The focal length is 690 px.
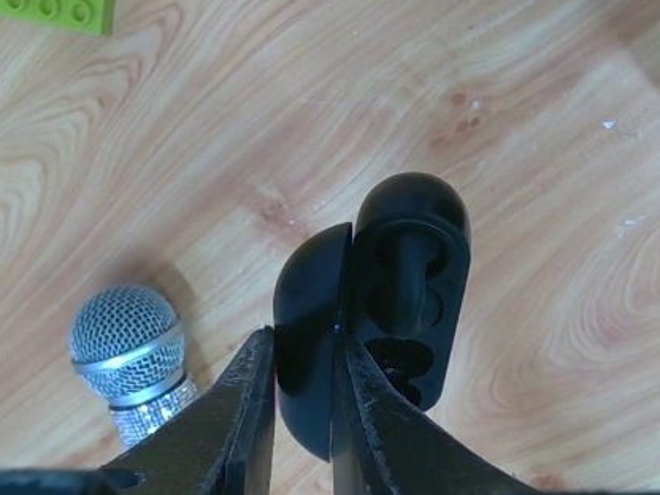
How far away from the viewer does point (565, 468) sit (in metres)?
0.307

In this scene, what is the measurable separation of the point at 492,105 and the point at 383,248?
0.157 m

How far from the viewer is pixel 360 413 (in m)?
0.097

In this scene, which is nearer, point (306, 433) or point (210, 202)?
point (306, 433)

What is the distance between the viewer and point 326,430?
0.146 m

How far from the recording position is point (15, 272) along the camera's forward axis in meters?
0.344

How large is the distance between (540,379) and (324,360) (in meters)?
0.192

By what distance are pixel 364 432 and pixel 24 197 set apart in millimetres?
291

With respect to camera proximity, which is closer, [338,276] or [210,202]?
[338,276]

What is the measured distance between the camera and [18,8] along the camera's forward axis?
295 millimetres

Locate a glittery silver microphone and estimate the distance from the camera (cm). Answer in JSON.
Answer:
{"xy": [130, 349], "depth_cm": 28.7}

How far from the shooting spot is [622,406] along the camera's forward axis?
29.6 centimetres

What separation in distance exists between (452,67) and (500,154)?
4.0 cm

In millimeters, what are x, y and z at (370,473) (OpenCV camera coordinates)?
(4, 25, 76)

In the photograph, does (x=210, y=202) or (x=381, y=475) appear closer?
(x=381, y=475)

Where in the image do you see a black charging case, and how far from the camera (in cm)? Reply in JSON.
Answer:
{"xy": [399, 297], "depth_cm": 14.1}

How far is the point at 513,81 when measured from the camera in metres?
0.274

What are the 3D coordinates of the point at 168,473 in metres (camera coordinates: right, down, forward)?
(-0.018, 0.025, 0.074)

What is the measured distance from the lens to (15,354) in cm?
35.6
